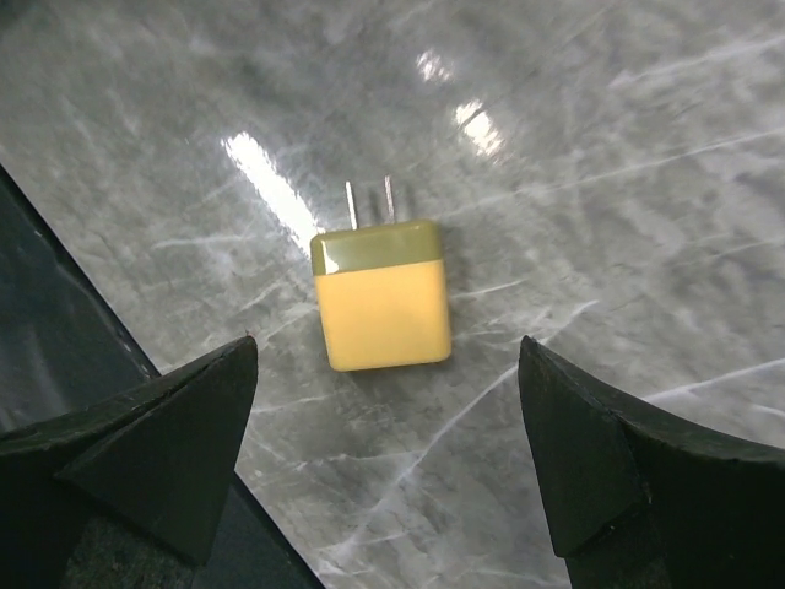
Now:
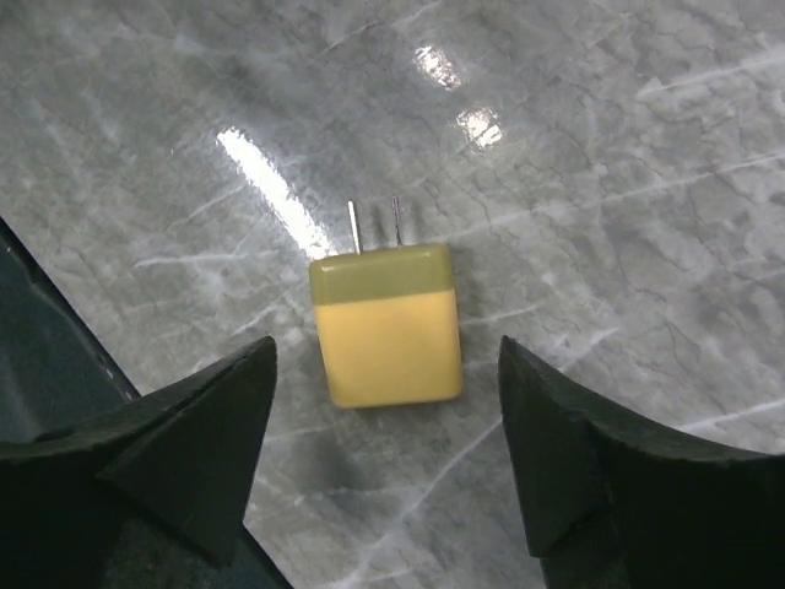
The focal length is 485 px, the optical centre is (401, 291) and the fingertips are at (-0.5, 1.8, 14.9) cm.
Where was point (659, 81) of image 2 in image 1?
[630, 72]
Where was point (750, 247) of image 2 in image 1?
[718, 223]
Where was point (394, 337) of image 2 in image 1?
[388, 305]
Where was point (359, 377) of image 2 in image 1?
[356, 342]
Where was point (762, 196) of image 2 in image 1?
[728, 176]
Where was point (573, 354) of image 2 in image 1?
[555, 325]
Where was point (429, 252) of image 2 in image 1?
[420, 225]
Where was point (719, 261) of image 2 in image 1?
[690, 237]
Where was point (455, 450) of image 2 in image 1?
[447, 418]
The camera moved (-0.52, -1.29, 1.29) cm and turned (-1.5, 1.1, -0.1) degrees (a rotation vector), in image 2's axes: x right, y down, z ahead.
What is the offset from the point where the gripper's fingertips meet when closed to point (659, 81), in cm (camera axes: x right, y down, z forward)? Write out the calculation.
Same point in image 1: (630, 72)
Lens distortion: small
With the camera's turn undone = (630, 72) rotated by (1.5, -1.1, 0.1) degrees = (622, 59)
Disparity in x = 622 - 659 = -37 px
Pixels from centre = 622 - 401 = 221 px
Depth = (focal length * move right - pixels from centre * move ahead) / disparity = (485 * (-0.52) - 221 * 1.29) / (-37) = (-252.2 - 285.09) / (-37) = -537.29 / (-37) = 14.5 cm
Right of the camera = (x - centre x) * depth / focal length = (659 - 401) * 14.5 / 485 = 7.7 cm
Down from the camera = (y - centre y) * depth / focal length = (81 - 291) * 14.5 / 485 = -6.3 cm
From the fingertips = (right, down, depth) - fingertips = (7.7, -6.3, 14.5) - (-0.5, 1.8, 14.9) = (8.2, -8.1, -0.4) cm
Between the fingers? no
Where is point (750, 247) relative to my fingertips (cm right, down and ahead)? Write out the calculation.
Same point in image 1: (718, 223)
Lens distortion: small
With the camera's turn undone = (718, 223) rotated by (1.5, -1.1, 0.1) degrees = (706, 211)
Disparity in x = 706 - 750 = -44 px
Pixels from centre = 706 - 401 = 305 px
Depth = (focal length * move right - pixels from centre * move ahead) / disparity = (485 * (-0.52) - 305 * 1.29) / (-44) = (-252.2 - 393.45) / (-44) = -645.65 / (-44) = 14.7 cm
Right of the camera = (x - centre x) * depth / focal length = (750 - 401) * 14.7 / 485 = 10.6 cm
Down from the camera = (y - centre y) * depth / focal length = (247 - 291) * 14.7 / 485 = -1.3 cm
From the fingertips = (right, down, depth) - fingertips = (10.6, -1.3, 14.7) - (-0.5, 1.8, 14.9) = (11.1, -3.1, -0.2) cm
Between the fingers? no
